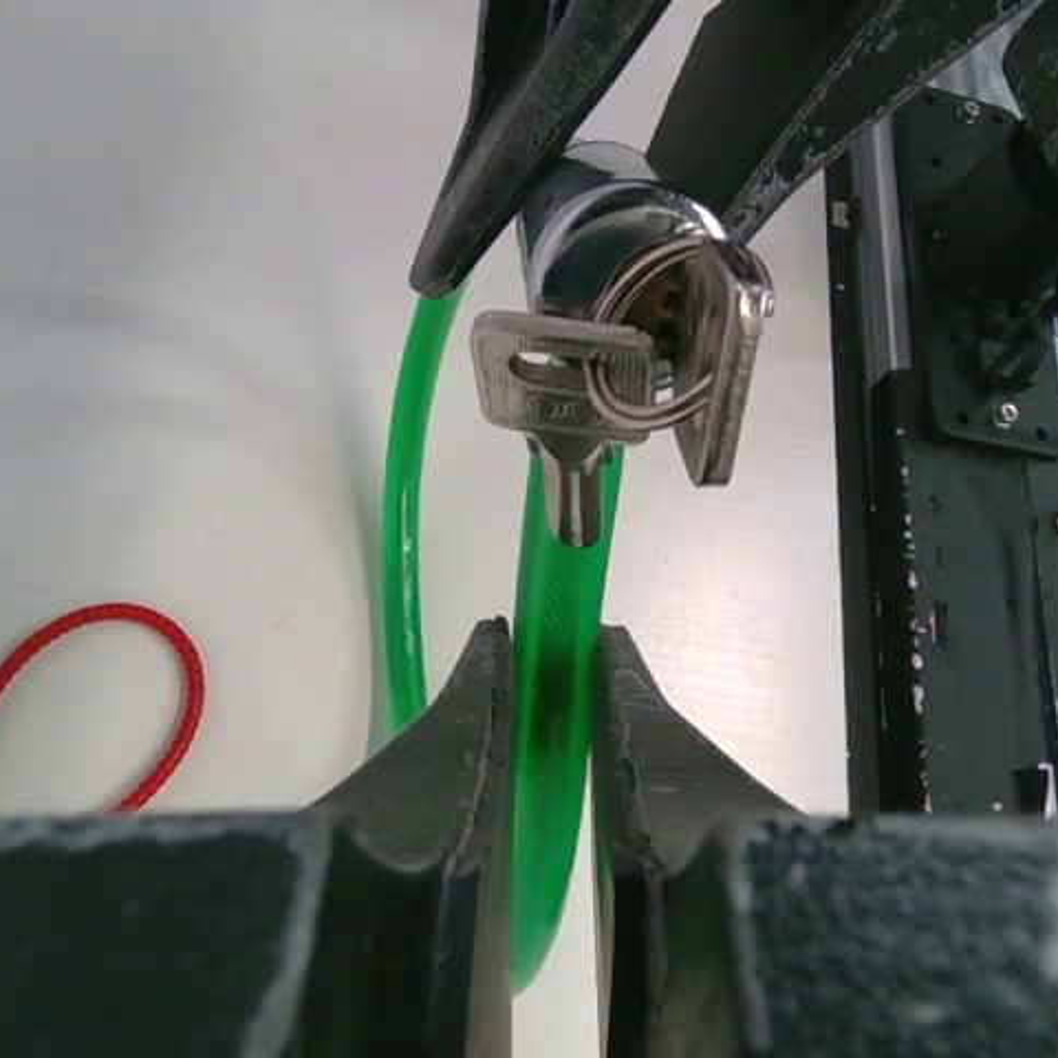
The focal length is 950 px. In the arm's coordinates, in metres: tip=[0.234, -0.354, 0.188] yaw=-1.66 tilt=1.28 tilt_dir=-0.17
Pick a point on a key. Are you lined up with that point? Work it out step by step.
Key: pixel (532, 351)
Where the gripper would land if lowered vertically: (556, 645)
Gap right in the picture ≈ -0.018 m
Gap up in the picture ≈ 0.010 m
Picture right, in the arm's axes = (cos(yaw), sin(yaw)) = (cos(-1.66), sin(-1.66)) = (-0.089, -0.996)
Picture up, in the arm's axes = (-sin(yaw), cos(yaw)) = (0.996, -0.089)
Move = gap right × picture right + gap up × picture up = -0.018 × (-0.089, -0.996) + 0.010 × (0.996, -0.089) = (0.012, 0.017) m
Goal = tip + move = (0.234, -0.354) + (0.012, 0.017) = (0.246, -0.337) m
Length of the move = √(0.012² + 0.017²) = 0.021 m
Lined up (within 0.02 m)? 0.021 ≥ 0.02, so no
